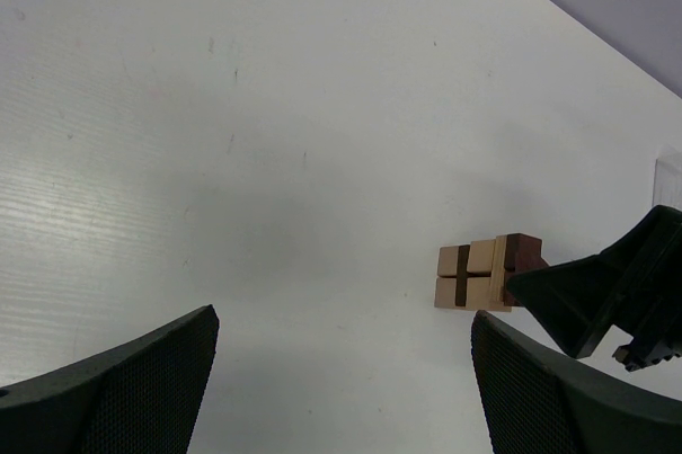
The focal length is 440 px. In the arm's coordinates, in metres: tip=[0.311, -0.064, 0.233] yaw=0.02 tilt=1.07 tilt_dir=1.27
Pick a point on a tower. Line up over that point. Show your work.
Tower: pixel (483, 273)
Going straight down, the gripper lands at: (210, 307)
Offset right in the picture ≈ 0.228 m
Offset up in the picture ≈ 0.033 m
Picture right, in the arm's axes = (cos(yaw), sin(yaw)) = (cos(0.02), sin(0.02)) = (1.000, 0.020)
Picture up, in the arm's axes = (-sin(yaw), cos(yaw)) = (-0.020, 1.000)
Move = offset right × picture right + offset up × picture up = 0.228 × (1.000, 0.020) + 0.033 × (-0.020, 1.000) = (0.227, 0.038) m
Target = tip + move = (0.311, -0.064) + (0.227, 0.038) = (0.538, -0.026) m
Length of the move = √(0.227² + 0.038²) = 0.230 m
Lined up before moving (within 0.02 m)? 0.230 ≥ 0.02, so no
